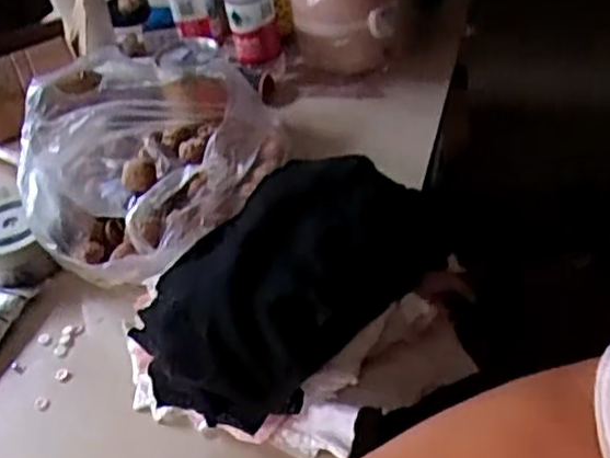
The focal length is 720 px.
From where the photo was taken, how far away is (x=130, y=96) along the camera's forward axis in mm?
818

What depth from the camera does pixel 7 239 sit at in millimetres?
734

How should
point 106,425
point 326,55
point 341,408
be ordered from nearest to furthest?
point 341,408 → point 106,425 → point 326,55

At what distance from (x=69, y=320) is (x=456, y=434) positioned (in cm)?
44.8

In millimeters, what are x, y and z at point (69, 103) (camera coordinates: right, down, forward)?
(-254, -136, 771)

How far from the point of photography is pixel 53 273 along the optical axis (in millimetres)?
726

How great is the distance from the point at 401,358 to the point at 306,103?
1.318ft

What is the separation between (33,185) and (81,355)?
0.174m

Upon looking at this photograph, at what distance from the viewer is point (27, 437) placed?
61.0 cm

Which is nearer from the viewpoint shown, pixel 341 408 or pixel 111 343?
pixel 341 408

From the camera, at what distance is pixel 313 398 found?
21.58 inches

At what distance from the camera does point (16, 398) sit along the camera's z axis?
2.096ft

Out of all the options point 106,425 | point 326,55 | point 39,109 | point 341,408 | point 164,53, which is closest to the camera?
point 341,408

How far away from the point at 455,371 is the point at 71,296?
0.379 m

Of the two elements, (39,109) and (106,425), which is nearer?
(106,425)

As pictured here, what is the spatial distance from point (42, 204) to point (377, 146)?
405mm

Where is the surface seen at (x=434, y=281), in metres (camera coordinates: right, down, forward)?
(0.113, 0.045, 0.640)

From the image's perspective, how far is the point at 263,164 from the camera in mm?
778

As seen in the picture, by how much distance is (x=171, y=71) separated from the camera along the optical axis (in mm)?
818

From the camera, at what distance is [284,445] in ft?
1.843

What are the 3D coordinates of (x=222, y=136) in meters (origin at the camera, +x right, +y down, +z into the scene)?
(-0.083, -0.094, 0.730)

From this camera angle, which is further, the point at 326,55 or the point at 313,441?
the point at 326,55

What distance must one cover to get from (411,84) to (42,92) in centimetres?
44.8
